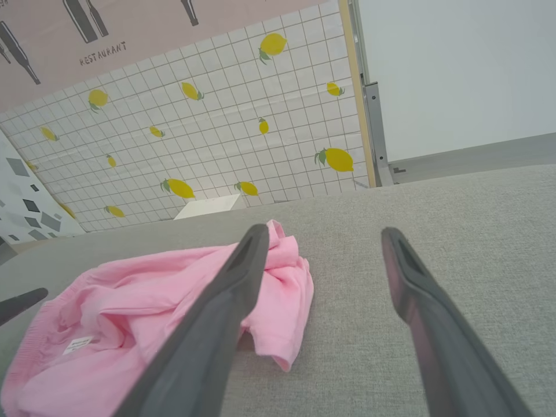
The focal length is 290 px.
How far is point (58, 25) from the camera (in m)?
0.755
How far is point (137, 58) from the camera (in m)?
0.787
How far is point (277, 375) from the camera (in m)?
0.211
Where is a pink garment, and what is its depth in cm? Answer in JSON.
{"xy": [125, 303], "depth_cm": 23.1}
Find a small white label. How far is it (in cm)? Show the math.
Pixel: (79, 342)
Edge pixels: (65, 349), (92, 336)
Size in pixels = √((92 - 65)² + (349 - 336)²) = 30 px
True size ≈ 2.7 cm
Distance = focal length · true size / size in pixels = 290 · 2.7 / 30 = 26.1 cm
